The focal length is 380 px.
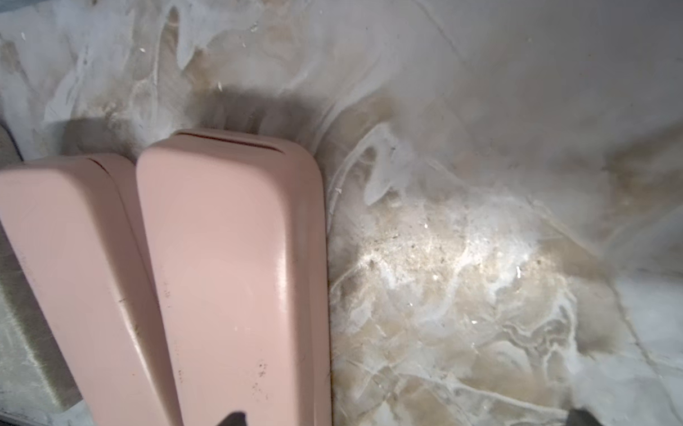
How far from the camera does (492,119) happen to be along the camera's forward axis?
0.12 meters

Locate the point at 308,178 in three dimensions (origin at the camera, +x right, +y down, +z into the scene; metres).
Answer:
(-0.011, -0.011, 0.142)

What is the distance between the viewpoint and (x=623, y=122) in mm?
97

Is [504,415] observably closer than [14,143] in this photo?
Yes

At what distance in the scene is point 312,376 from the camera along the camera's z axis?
16.7 centimetres

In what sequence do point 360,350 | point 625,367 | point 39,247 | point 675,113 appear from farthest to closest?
point 39,247, point 360,350, point 625,367, point 675,113

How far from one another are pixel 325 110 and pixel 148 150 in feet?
0.21

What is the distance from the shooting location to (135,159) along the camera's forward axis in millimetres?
202

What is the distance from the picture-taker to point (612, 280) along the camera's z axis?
11.1cm

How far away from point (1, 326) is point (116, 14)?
0.591 ft

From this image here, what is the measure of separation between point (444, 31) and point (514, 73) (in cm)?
2.5

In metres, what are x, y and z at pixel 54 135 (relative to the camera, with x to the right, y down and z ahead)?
(-0.144, -0.037, 0.227)

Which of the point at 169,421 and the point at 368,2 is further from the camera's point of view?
the point at 169,421

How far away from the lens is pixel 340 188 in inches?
5.97

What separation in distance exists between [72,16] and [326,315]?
6.49 inches

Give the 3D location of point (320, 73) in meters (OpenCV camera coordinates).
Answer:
(-0.006, -0.046, 0.140)

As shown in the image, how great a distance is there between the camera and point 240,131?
6.56 inches

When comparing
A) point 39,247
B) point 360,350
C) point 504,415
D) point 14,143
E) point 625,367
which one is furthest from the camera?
point 14,143

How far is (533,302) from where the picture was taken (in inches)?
5.00

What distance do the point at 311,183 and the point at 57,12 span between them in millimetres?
144

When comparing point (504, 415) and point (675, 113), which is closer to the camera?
point (675, 113)

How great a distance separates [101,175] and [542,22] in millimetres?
185

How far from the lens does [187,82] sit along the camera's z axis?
0.563 ft
